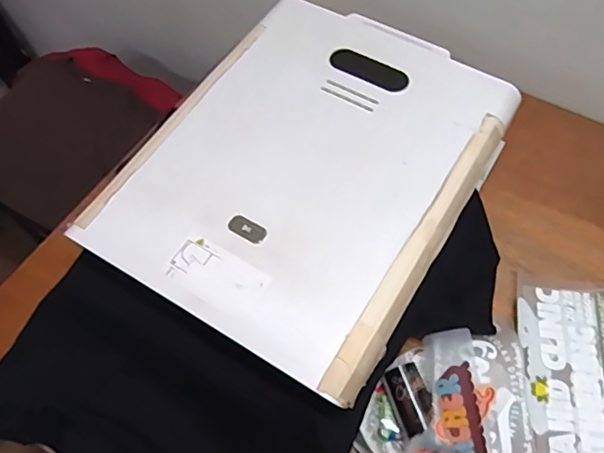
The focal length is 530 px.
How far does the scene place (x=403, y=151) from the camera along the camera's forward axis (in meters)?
0.70

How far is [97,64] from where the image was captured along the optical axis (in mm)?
1289

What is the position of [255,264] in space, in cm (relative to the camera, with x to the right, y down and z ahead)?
(-5.5, 4.5, 64.0)

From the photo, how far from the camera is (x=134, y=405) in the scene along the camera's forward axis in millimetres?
632

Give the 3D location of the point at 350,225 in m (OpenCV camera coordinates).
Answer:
(0.059, -0.002, 0.650)

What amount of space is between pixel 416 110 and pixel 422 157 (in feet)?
0.25

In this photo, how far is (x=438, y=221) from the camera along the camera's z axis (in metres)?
0.65

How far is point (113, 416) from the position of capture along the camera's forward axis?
631mm

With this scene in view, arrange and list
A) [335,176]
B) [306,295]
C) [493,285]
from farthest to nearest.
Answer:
[493,285]
[335,176]
[306,295]

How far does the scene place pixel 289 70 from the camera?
771mm

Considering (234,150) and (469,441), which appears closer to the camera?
(469,441)

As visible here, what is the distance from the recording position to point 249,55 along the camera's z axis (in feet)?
2.59

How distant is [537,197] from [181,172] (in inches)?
22.22

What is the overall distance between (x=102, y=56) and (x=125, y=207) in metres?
0.82

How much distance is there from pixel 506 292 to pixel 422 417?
0.24m

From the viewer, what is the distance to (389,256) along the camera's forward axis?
628 millimetres

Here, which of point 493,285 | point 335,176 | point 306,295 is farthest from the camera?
point 493,285

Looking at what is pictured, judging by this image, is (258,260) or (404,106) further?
(404,106)

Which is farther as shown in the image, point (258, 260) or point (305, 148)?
point (305, 148)

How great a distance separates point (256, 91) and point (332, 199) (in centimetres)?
20.5

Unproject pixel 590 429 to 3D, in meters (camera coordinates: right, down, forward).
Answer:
(0.373, 0.262, 0.675)

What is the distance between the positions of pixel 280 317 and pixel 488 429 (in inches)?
11.38

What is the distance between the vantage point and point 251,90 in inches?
29.69
